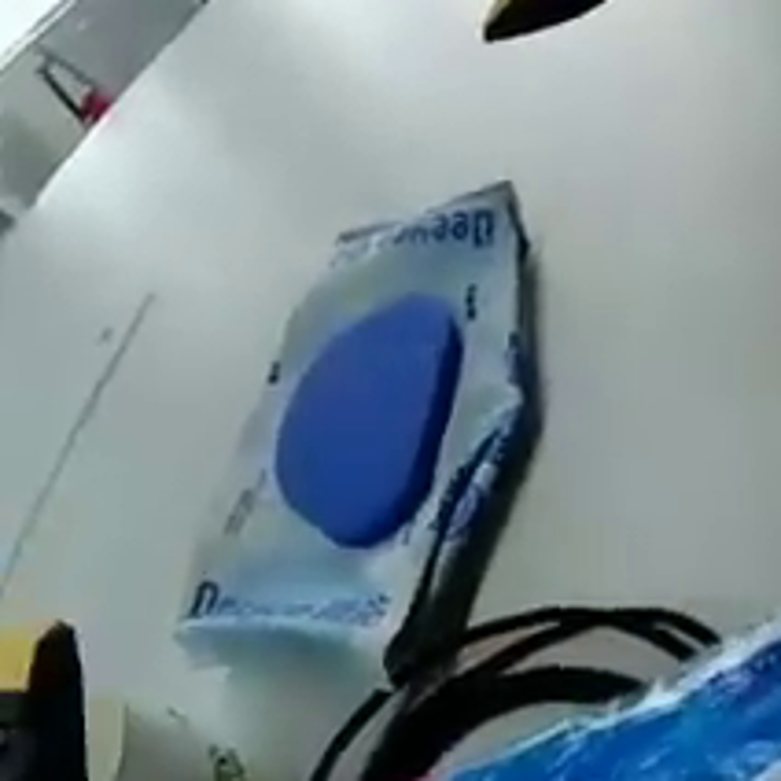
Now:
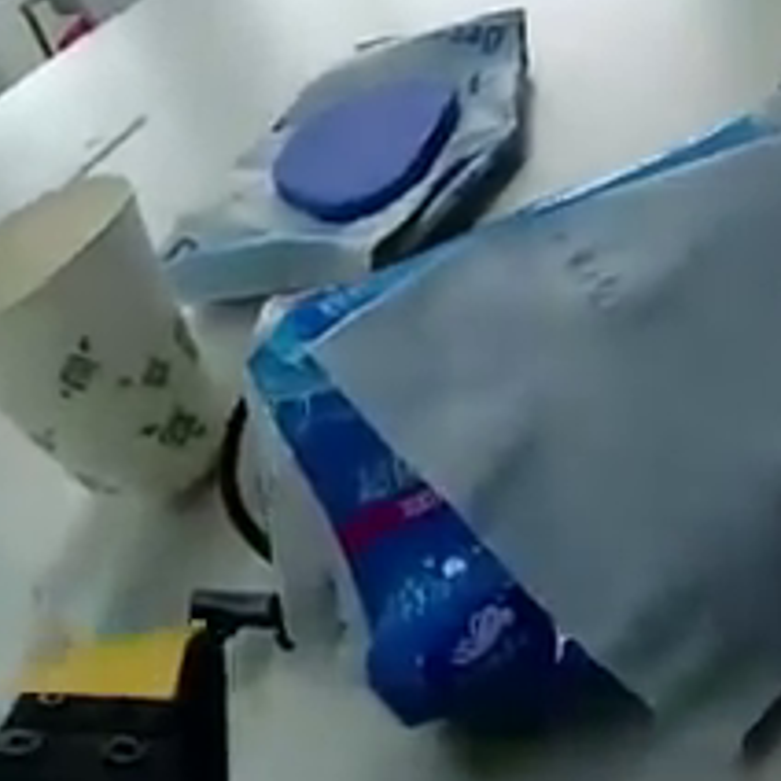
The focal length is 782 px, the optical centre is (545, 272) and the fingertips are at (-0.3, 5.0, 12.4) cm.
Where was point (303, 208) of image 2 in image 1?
[315, 526]
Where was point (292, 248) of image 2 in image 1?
[312, 639]
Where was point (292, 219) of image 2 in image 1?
[307, 541]
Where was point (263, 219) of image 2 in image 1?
[277, 538]
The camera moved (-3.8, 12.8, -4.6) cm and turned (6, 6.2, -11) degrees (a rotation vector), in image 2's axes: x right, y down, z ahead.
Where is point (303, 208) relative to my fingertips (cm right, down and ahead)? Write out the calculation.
In image 1: (315, 526)
Lens distortion: noticeable, but triangulation still works here
Without the rotation = (315, 526) rotated by (-6, -6.2, 11) degrees = (152, 571)
Parallax in y = 571 - 208 = 363 px
Pixels from centre = 571 - 272 = 299 px
Depth = (focal length * move down - pixels from centre * move ahead) / parallax = (782 * 12.8 - 299 * (-4.6)) / 363 = (10009.6 - (-1375.4)) / 363 = 11385 / 363 = 31.4 cm
Right of the camera ~ -10.1 cm
Down from the camera ~ -2.7 cm
From the fingertips = (right, down, depth) - fingertips = (-10.1, -2.7, 31.4) - (-0.3, 5.0, 12.4) = (-9.8, -7.7, 19.0) cm
If I closed now, would that point be between the fingertips? no
